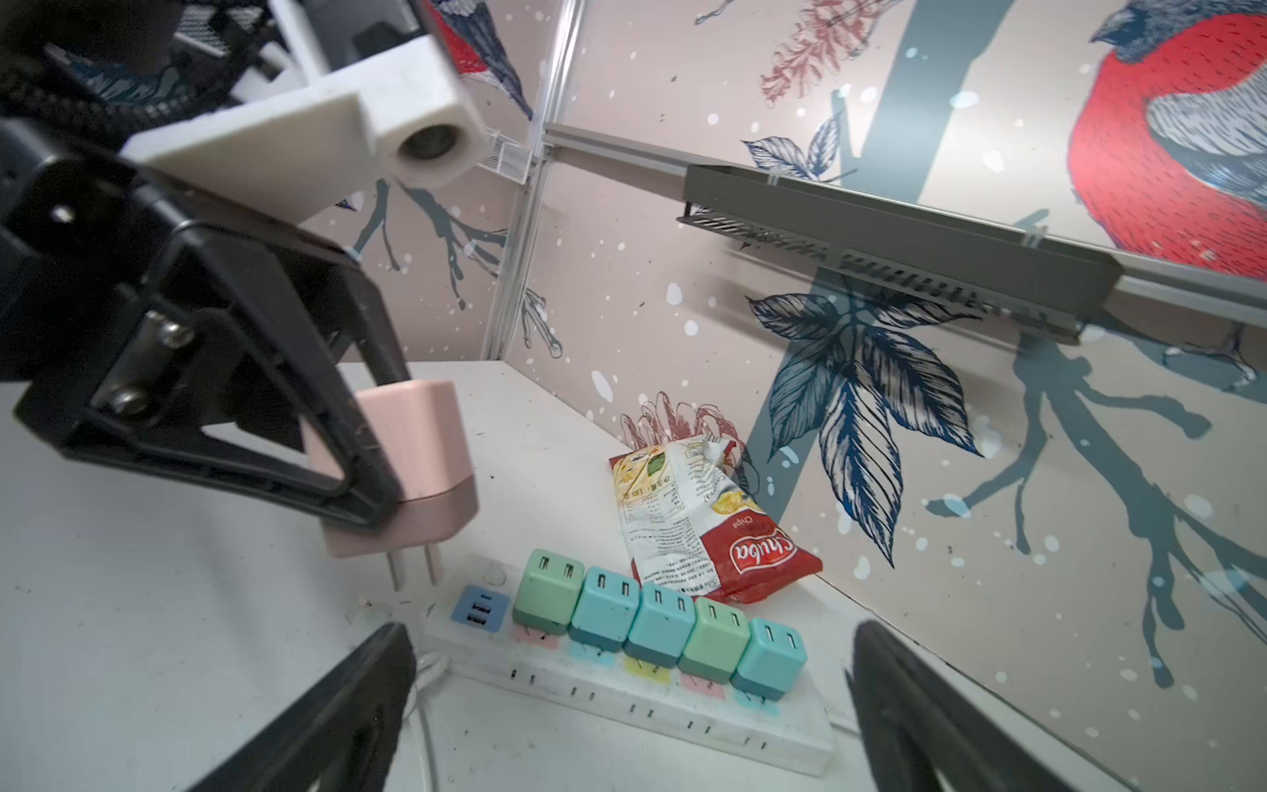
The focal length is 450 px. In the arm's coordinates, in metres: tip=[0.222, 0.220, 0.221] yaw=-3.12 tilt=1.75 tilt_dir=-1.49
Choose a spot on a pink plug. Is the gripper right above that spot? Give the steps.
Pink plug: at (424, 439)
Where the gripper would land: below the picture
Error right in the picture: about -0.064 m
Error up in the picture: about 0.045 m
Picture right, in the arm's axes = (cos(yaw), sin(yaw)) = (cos(-3.12), sin(-3.12)) = (-1.000, -0.022)
Picture up, in the arm's axes = (-sin(yaw), cos(yaw)) = (0.022, -1.000)
Move = error right * picture right + error up * picture up = -0.064 * (-1.000, -0.022) + 0.045 * (0.022, -1.000) = (0.065, -0.044) m
Target = tip + move = (0.222, 0.220) + (0.065, -0.044) = (0.287, 0.176) m
Distance to move = sqrt(0.065^2 + (-0.044)^2) = 0.078 m
Lined up (within 0.02 m)? 0.078 >= 0.02, so no
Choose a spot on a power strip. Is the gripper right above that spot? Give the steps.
Power strip: at (583, 685)
Where the gripper would land: below the picture
Error right in the picture: about 0.032 m
Error up in the picture: about 0.159 m
Picture right, in the arm's axes = (cos(yaw), sin(yaw)) = (cos(-3.12), sin(-3.12)) = (-1.000, -0.022)
Picture up, in the arm's axes = (-sin(yaw), cos(yaw)) = (0.022, -1.000)
Move = error right * picture right + error up * picture up = 0.032 * (-1.000, -0.022) + 0.159 * (0.022, -1.000) = (-0.029, -0.160) m
Target = tip + move = (0.222, 0.220) + (-0.029, -0.160) = (0.193, 0.060) m
Distance to move = sqrt((-0.029)^2 + (-0.160)^2) = 0.163 m
Lined up (within 0.02 m)? 0.163 >= 0.02, so no
